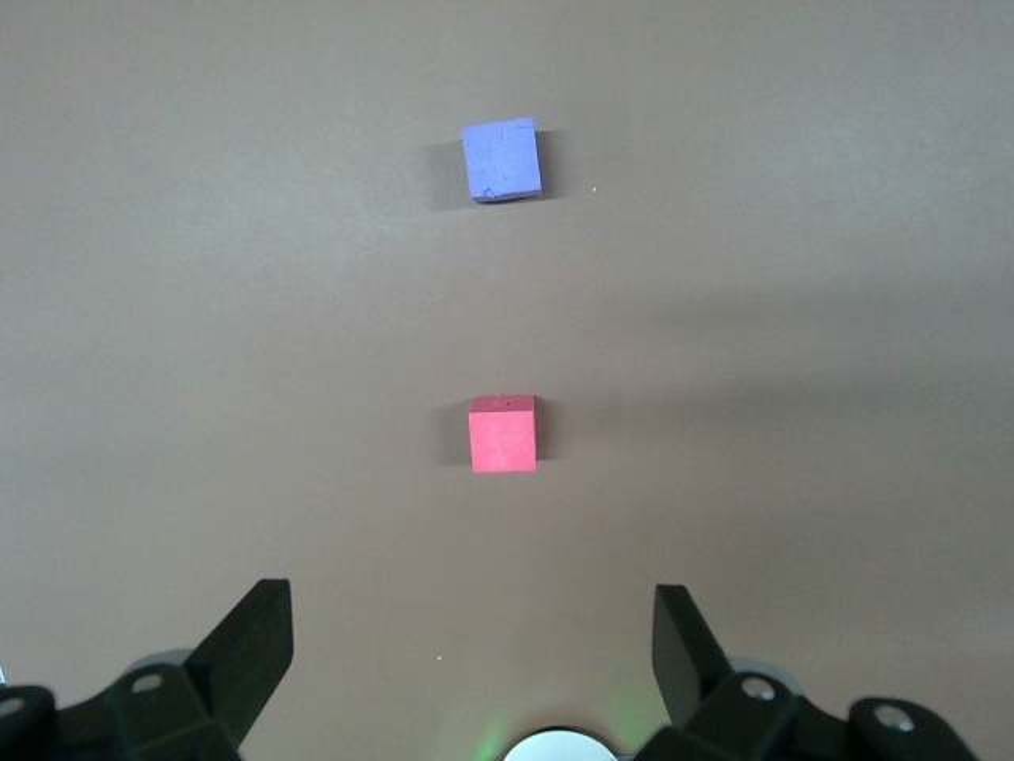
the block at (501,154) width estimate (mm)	62
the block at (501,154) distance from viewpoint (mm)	518
